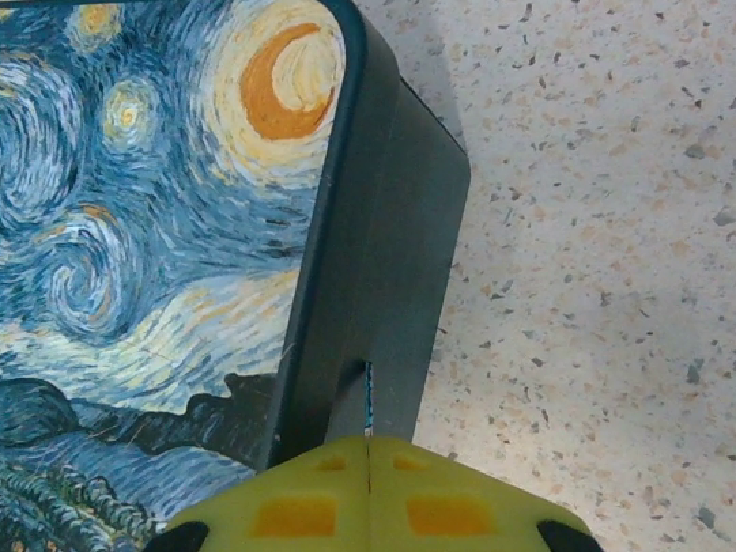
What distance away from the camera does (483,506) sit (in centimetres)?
6.9

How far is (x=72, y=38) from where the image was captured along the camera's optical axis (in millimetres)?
113

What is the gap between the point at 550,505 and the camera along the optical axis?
68 mm

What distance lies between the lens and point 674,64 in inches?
5.14

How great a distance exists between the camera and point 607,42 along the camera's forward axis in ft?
0.452

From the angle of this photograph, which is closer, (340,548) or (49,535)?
(340,548)

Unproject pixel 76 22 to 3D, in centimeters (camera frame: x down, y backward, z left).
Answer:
(-5.5, -11.3, 6.3)

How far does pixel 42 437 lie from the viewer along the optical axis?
10.5 cm

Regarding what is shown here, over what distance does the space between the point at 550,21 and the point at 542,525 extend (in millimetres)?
132

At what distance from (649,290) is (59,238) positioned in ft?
0.439

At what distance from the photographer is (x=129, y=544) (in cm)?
9.3

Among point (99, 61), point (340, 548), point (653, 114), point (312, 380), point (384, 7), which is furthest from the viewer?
point (384, 7)

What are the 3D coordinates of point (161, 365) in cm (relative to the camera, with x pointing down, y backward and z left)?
(1.6, -9.3, 3.6)

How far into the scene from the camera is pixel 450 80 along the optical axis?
0.155 m

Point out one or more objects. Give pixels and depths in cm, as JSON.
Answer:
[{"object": "box lid", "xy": [117, 208], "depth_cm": 10.2}]

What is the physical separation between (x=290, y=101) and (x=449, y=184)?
0.060 meters

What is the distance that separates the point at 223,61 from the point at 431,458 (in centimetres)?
7.5

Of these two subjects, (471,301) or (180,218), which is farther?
(471,301)
